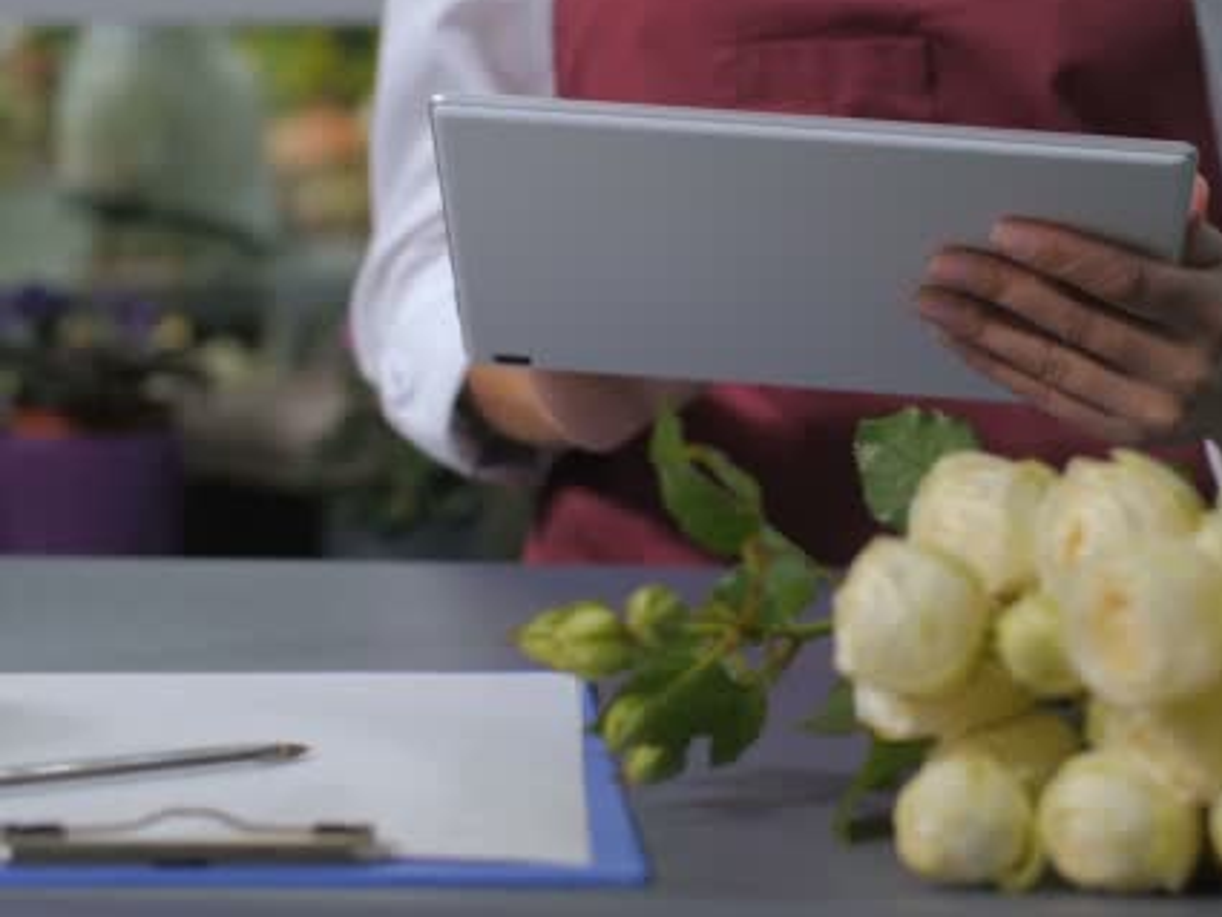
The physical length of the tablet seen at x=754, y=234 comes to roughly 0.8 feet.
